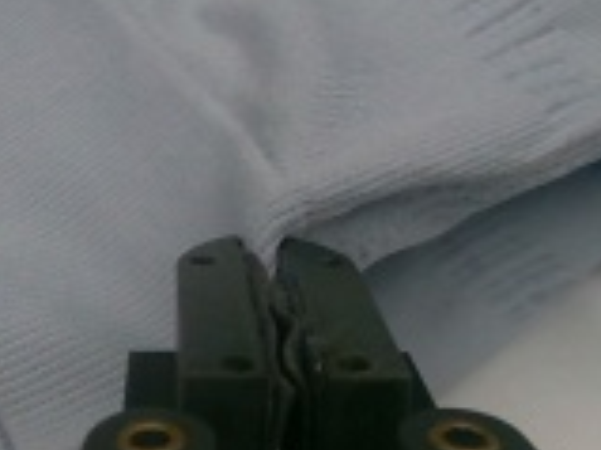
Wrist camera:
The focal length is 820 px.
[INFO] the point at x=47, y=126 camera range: 133 millimetres
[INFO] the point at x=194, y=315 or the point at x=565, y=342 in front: the point at x=194, y=315
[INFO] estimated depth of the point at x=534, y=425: 146 millimetres
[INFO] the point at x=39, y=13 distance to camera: 150 millimetres
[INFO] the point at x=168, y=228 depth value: 115 millimetres
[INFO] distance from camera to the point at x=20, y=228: 117 millimetres
